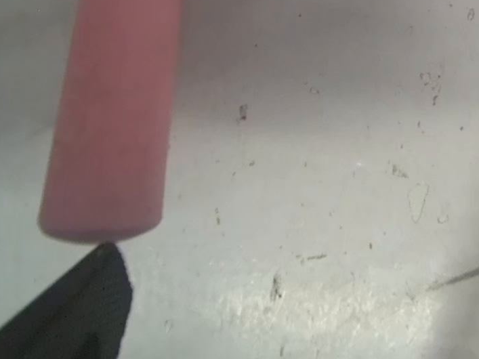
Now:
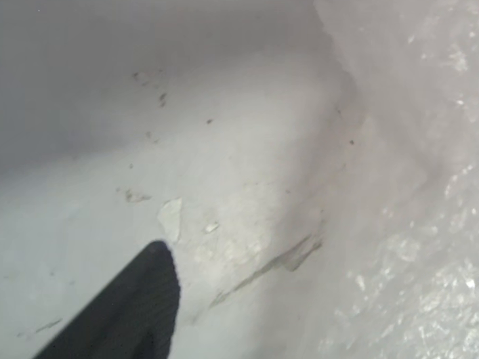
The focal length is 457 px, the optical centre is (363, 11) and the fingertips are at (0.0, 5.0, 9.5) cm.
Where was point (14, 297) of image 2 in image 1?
[303, 223]
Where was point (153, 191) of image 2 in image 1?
[411, 172]
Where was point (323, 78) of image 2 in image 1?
out of view
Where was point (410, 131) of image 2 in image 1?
out of view
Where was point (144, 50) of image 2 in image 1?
[432, 57]
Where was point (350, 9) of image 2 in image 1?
out of view
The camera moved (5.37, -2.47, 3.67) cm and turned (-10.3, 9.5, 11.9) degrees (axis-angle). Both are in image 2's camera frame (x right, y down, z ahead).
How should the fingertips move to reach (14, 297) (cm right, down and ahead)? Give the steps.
Match in image 1: (303, 223)
Lens distortion: small
With the camera's turn undone = (303, 223) rotated by (10.3, -9.5, -11.9) degrees = (266, 150)
Disparity in x = 266 - 14 = 252 px
Pixels from centre = 266 - 363 = -97 px
Depth = (focal length × move right - pixels from centre × move ahead) / disparity = (457 × 5.37 - (-97) × 3.67) / 252 = (2454.09 - (-355.99)) / 252 = 2810.08 / 252 = 11.2 cm
Right of the camera ≈ -8.6 cm
Down from the camera ≈ 6.6 cm
From the fingertips = (right, down, depth) - fingertips = (-8.6, 6.6, 11.2) - (0.0, 5.0, 9.5) = (-8.6, 1.6, 1.7) cm
Would the fingertips close on that exact spot? no
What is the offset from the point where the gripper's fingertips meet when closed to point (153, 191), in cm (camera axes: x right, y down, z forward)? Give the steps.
Match in image 1: (411, 172)
Lens distortion: small
With the camera's turn undone = (411, 172) rotated by (10.3, -9.5, -11.9) degrees = (357, 79)
Disparity in x = 357 - 153 = 204 px
Pixels from centre = 357 - 363 = -6 px
Depth = (focal length × move right - pixels from centre × move ahead) / disparity = (457 × 5.37 - (-6) × 3.67) / 204 = (2454.09 - (-22.02)) / 204 = 2476.11 / 204 = 12.1 cm
Right of the camera ≈ -5.6 cm
Down from the camera ≈ 4.5 cm
From the fingertips = (right, down, depth) - fingertips = (-5.6, 4.5, 12.1) - (0.0, 5.0, 9.5) = (-5.6, -0.5, 2.6) cm
Would the fingertips close on that exact spot? no
